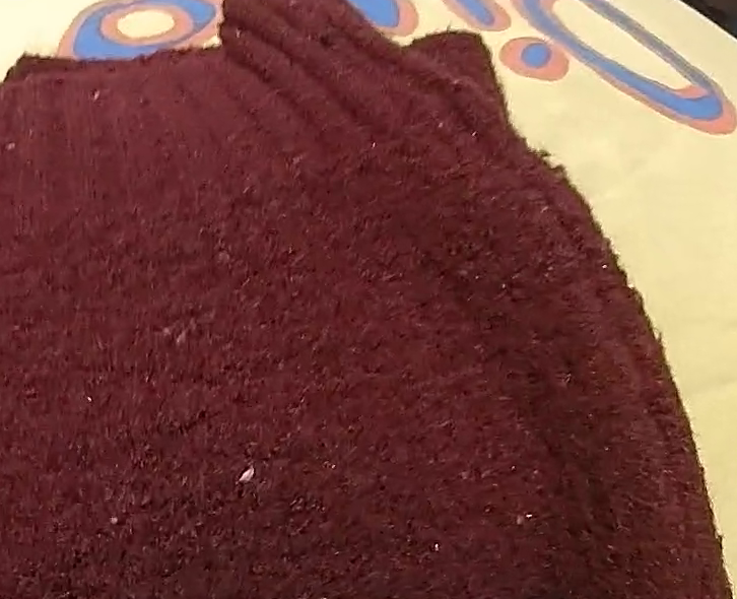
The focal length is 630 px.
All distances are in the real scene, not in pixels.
* **dist the point at (679, 199) to the point at (503, 7):** 187 millimetres.
* **dist the point at (560, 238) to the point at (207, 155):** 89 millimetres.
* **dist the point at (626, 541) to the point at (555, 300):** 52 millimetres.
* **range to the point at (555, 300):** 132 millimetres.
* **the point at (503, 7) range from camera:** 344 millimetres.
* **the point at (207, 155) distance to camera:** 156 millimetres.
* **measured depth of the point at (679, 199):** 217 millimetres.
